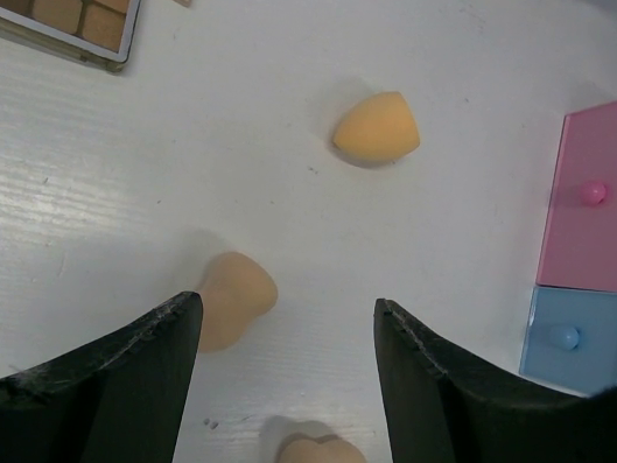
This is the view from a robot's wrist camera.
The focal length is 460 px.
The point at x=324, y=74 and the point at x=194, y=279: which of them is farther from the lens?
the point at x=324, y=74
How far does the camera sit from the point at x=201, y=28 in inches? No need to be exact.
10 inches
which of the point at x=263, y=405 and the point at x=107, y=281 does the camera see from farther away
the point at x=263, y=405
How far into the scene is the point at x=239, y=422, counting from the camera in inches? No need to be exact.
10 inches
